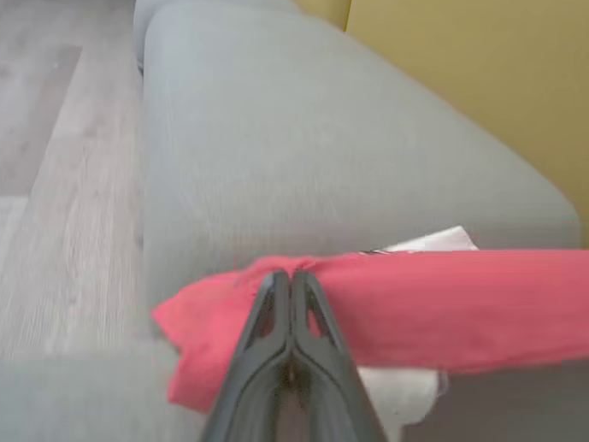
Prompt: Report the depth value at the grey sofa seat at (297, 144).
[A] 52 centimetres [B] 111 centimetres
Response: A

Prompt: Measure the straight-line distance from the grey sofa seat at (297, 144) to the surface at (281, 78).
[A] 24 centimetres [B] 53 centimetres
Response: A

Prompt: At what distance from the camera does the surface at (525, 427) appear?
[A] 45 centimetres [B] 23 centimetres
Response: B

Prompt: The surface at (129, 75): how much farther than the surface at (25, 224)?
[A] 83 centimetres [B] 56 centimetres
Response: A

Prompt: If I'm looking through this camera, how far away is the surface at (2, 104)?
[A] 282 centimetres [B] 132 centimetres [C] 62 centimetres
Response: B

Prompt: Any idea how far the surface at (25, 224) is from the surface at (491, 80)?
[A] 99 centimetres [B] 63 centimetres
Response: A

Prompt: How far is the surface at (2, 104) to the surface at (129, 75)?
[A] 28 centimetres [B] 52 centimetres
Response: B

